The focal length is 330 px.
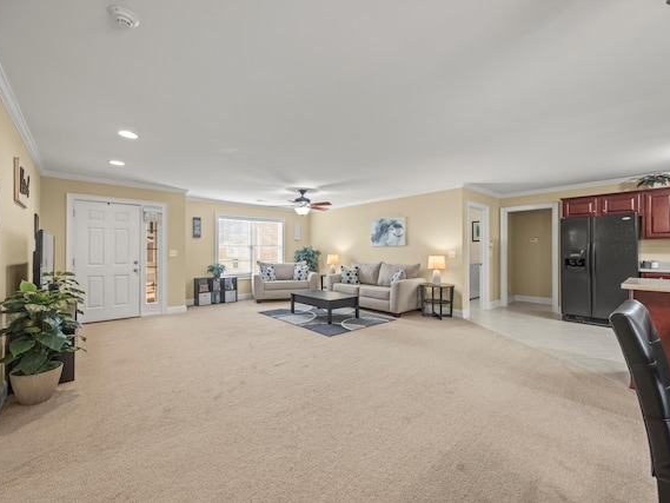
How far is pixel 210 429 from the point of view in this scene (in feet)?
7.21

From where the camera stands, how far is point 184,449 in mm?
1971

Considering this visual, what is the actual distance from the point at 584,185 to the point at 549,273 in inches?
88.7

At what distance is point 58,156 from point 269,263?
4813mm

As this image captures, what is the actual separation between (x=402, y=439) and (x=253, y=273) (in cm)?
632

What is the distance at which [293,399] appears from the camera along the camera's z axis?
264 cm

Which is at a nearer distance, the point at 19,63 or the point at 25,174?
the point at 19,63

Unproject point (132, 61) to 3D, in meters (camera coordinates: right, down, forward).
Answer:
(-1.32, -1.23, 2.08)

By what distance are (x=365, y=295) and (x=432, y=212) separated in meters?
2.08

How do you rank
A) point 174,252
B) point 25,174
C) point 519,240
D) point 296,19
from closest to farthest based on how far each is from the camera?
point 296,19 < point 25,174 < point 174,252 < point 519,240

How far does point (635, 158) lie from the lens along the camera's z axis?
4.37 metres

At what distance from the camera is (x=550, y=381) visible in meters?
3.11

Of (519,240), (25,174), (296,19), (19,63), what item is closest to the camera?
(296,19)

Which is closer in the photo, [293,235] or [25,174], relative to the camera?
[25,174]

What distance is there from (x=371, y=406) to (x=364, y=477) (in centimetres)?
80

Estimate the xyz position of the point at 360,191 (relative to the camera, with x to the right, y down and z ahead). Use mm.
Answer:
(503, -1194, 6533)

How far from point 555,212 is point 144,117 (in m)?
6.94

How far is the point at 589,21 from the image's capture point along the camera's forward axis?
1.80 meters

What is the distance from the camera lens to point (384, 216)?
738 centimetres

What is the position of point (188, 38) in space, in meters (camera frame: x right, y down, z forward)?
(-0.85, -1.23, 1.86)

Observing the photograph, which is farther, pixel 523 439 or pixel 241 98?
pixel 241 98

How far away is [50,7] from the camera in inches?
63.8

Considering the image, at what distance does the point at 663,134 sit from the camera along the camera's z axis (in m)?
3.51
